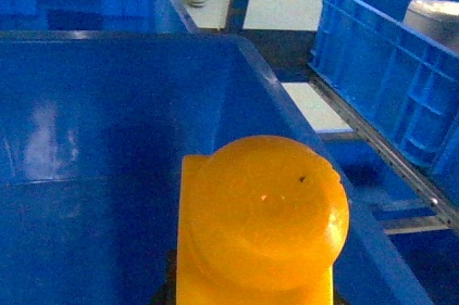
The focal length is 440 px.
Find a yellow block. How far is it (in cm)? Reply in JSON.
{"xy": [264, 216], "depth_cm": 6.8}
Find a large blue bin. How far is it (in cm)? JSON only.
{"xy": [21, 261], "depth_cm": 42.4}
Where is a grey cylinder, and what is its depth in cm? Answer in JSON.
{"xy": [446, 22], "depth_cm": 76.3}
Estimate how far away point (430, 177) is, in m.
0.619
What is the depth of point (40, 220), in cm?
46.2
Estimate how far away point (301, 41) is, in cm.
89.8
